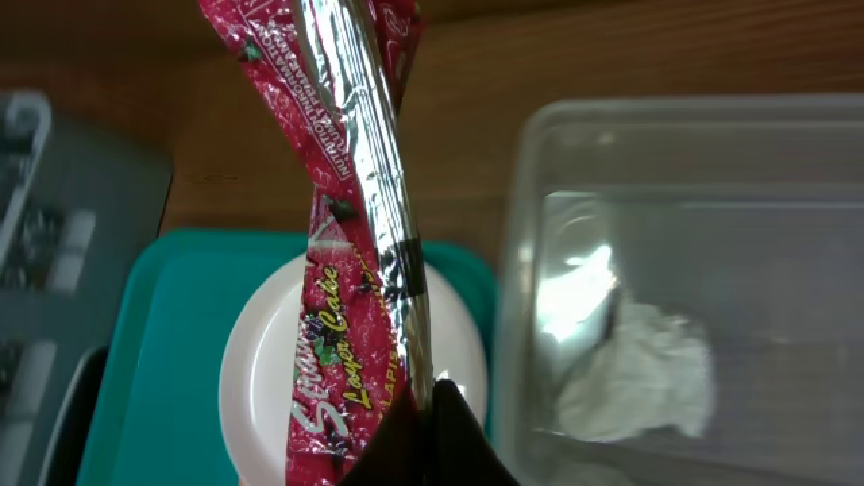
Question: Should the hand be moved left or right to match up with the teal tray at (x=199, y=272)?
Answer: left

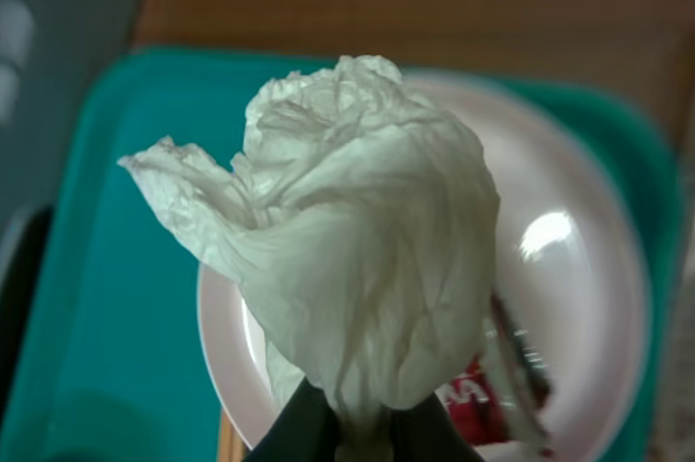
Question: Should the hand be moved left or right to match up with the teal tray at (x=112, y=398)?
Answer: left

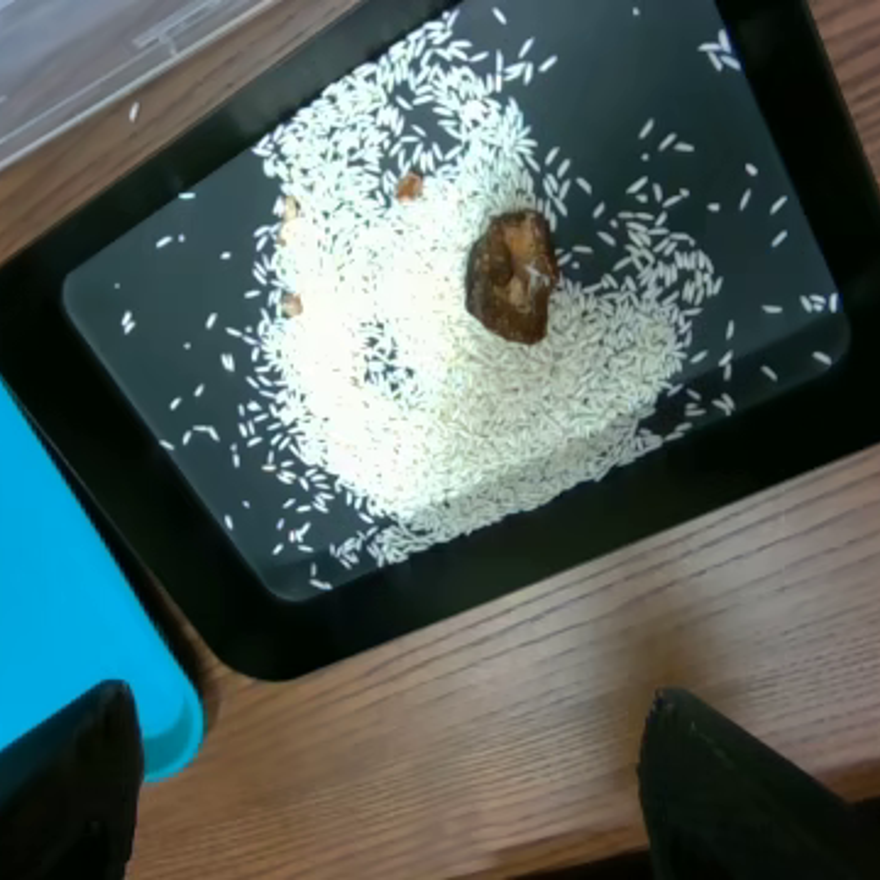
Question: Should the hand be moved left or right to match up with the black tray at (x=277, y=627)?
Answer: left

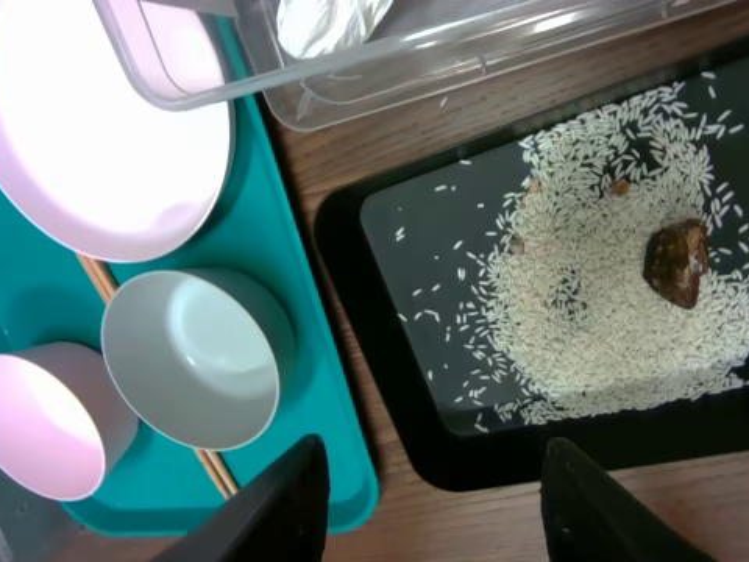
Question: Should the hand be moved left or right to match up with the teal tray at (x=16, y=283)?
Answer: left

